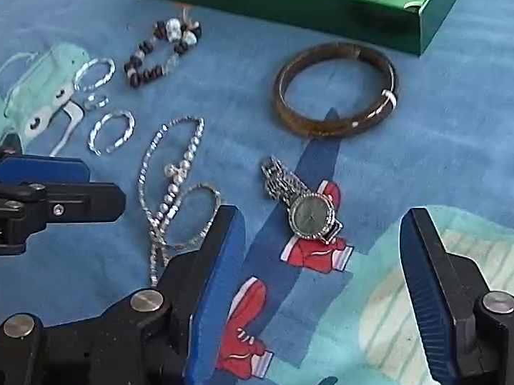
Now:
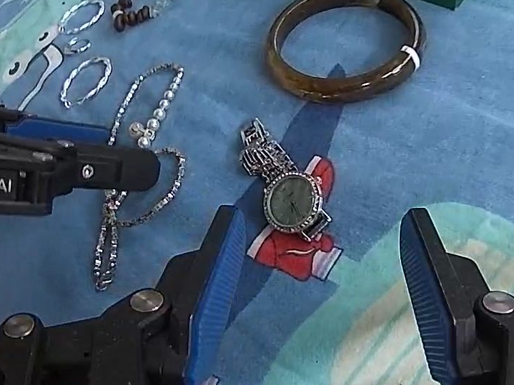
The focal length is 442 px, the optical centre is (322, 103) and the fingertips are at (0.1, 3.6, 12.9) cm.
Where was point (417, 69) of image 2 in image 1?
[395, 108]
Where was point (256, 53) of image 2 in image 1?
[264, 103]
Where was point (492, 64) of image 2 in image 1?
[453, 99]
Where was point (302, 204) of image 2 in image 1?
[319, 217]
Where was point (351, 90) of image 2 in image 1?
[344, 128]
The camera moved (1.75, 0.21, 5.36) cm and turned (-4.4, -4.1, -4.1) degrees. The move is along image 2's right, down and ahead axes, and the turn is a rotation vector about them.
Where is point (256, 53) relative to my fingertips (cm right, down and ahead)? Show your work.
Match in image 1: (264, 103)
Lens distortion: small
Corrected for the turn = (264, 103) rotated by (4.4, 4.1, 4.1) degrees = (297, 66)
Parallax in x = 297 - 256 = 41 px
Pixels from centre = 297 - 322 = -25 px
Depth = (focal length * move right - pixels from centre * move ahead) / parallax = (442 * 1.75 - (-25) * 5.36) / 41 = (773.5 - (-134)) / 41 = 907.5 / 41 = 22.1 cm
Right of the camera = (x - centre x) * depth / focal length = (256 - 322) * 22.1 / 442 = -3.3 cm
Down from the camera = (y - centre y) * depth / focal length = (53 - 103) * 22.1 / 442 = -2.5 cm
Offset = (right, down, depth) - fingertips = (-3.3, -2.5, 22.1) - (0.1, 3.6, 12.9) = (-3.4, -6.1, 9.2) cm
Between the fingers? no
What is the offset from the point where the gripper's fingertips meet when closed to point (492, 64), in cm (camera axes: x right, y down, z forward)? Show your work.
Match in image 1: (453, 99)
Lens distortion: too large to triangulate
Depth by eye ~ 18.9 cm
Right of the camera ~ 7.7 cm
Down from the camera ~ -1.7 cm
Offset = (right, down, depth) - fingertips = (7.7, -1.7, 18.9) - (0.1, 3.6, 12.9) = (7.6, -5.3, 6.0) cm
Between the fingers? no
